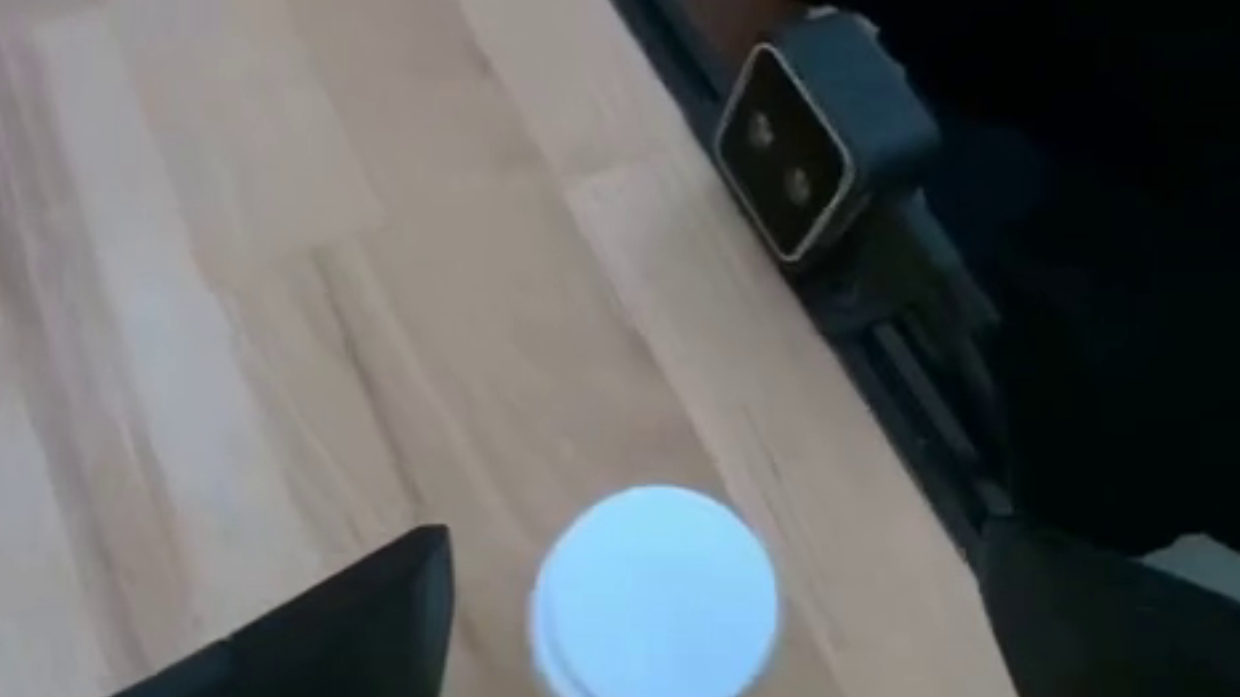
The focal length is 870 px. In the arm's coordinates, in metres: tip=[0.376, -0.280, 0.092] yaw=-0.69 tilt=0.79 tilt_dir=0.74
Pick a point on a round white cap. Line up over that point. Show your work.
Round white cap: at (658, 589)
Going straight down, the gripper lands at: (689, 575)
Error right in the image: about -0.004 m
Error up in the image: about -0.002 m
Image right, in the arm's axes = (cos(yaw), sin(yaw)) = (cos(-0.69), sin(-0.69)) = (0.771, -0.637)
Image up, in the arm's axes = (-sin(yaw), cos(yaw)) = (0.637, 0.771)
Move = error right * image right + error up * image up = -0.004 * (0.771, -0.637) + (-0.002) * (0.637, 0.771) = (-0.004, 0.001) m
Target = tip + move = (0.376, -0.280) + (-0.004, 0.001) = (0.372, -0.279) m
Length of the move = sqrt((-0.004)^2 + 0.001^2) = 0.004 m
Lined up before the move (within 0.02 m)? 0.004 < 0.02, so yes
